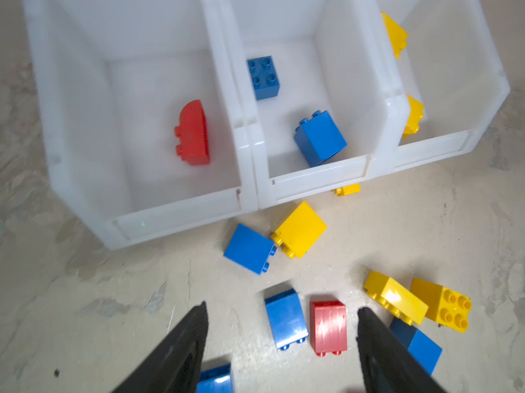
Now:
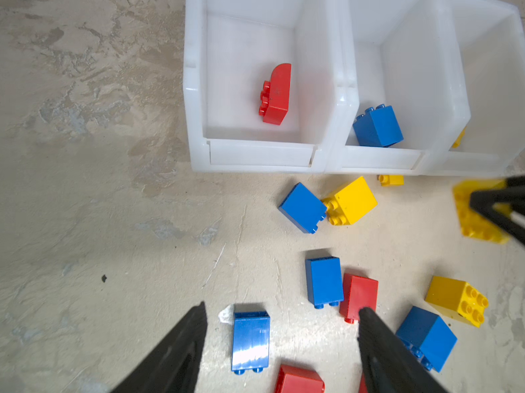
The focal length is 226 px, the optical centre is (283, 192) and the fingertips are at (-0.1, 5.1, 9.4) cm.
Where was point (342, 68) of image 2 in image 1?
[238, 105]
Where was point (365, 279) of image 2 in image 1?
[330, 306]
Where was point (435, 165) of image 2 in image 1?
[389, 164]
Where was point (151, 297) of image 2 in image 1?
[108, 379]
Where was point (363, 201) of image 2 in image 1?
[310, 227]
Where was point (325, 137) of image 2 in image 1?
[242, 180]
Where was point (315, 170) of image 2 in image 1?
[249, 211]
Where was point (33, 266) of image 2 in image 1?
out of view
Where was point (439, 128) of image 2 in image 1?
[379, 129]
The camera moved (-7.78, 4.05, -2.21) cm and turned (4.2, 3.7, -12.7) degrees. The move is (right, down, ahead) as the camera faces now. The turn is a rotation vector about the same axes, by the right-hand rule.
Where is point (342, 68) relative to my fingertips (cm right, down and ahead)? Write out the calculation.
Same point in image 1: (238, 105)
Lens distortion: small
Without the rotation = (238, 105) rotated by (-4.2, -3.7, 12.7) degrees = (242, 113)
Parallax in x = 242 - 342 = -100 px
Pixels from centre = 242 - 283 = -41 px
Depth = (focal length * move right - pixels from centre * move ahead) / parallax = (226 * (-7.78) - (-41) * (-2.21)) / (-100) = (-1758.28 - 90.61) / (-100) = -1848.89 / (-100) = 18.5 cm
Right of the camera ≈ 4.8 cm
Down from the camera ≈ -9.6 cm
From the fingertips = (right, down, depth) - fingertips = (4.8, -9.6, 18.5) - (-0.1, 5.1, 9.4) = (4.9, -14.7, 9.1) cm
Between the fingers? no
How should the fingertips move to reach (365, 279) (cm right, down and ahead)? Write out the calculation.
Same point in image 1: (330, 306)
Lens distortion: small
Without the rotation = (330, 306) rotated by (-4.2, -3.7, 12.7) degrees = (288, 333)
Parallax in x = 288 - 365 = -77 px
Pixels from centre = 288 - 283 = 5 px
Depth = (focal length * move right - pixels from centre * move ahead) / parallax = (226 * (-7.78) - 5 * (-2.21)) / (-77) = (-1758.28 - (-11.05)) / (-77) = -1747.23 / (-77) = 22.7 cm
Right of the camera ≈ 8.2 cm
Down from the camera ≈ 8.2 cm
From the fingertips = (right, down, depth) - fingertips = (8.2, 8.2, 22.7) - (-0.1, 5.1, 9.4) = (8.3, 3.1, 13.3) cm
Between the fingers? no
